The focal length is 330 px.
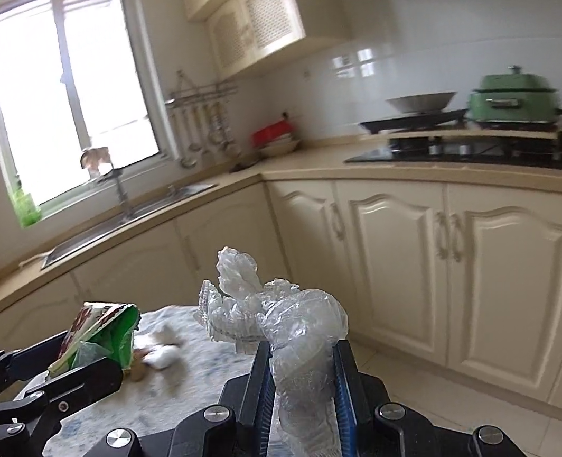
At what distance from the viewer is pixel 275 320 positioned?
12.3cm

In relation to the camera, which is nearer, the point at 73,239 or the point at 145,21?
the point at 73,239

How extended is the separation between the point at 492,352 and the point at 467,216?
45.1 cm

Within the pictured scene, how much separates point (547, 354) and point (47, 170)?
2.21 m

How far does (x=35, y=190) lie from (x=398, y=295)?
177.0 centimetres

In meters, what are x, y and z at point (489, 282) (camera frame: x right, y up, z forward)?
(0.569, -0.135, 0.752)

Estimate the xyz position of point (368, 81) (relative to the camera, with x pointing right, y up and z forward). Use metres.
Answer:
(0.402, 0.712, 1.409)

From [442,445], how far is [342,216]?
1.07 metres

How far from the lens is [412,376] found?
1.08 metres

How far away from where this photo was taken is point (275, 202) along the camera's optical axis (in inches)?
54.55

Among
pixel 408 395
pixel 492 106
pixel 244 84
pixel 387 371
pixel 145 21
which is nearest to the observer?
pixel 492 106

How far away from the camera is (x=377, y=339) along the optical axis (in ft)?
4.00

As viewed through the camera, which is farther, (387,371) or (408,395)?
(387,371)

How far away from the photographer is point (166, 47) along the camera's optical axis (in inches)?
62.10

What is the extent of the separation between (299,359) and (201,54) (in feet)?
6.51

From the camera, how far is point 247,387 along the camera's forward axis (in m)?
0.09

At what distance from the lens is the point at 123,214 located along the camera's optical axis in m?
1.46

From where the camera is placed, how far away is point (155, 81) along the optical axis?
62.99 inches

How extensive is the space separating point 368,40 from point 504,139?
2.890 feet

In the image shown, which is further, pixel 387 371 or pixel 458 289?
pixel 387 371

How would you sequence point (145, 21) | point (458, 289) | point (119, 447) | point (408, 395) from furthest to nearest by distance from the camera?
1. point (145, 21)
2. point (408, 395)
3. point (458, 289)
4. point (119, 447)

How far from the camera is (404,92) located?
1.29m

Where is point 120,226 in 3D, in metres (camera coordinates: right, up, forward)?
(-0.625, 0.023, 1.166)
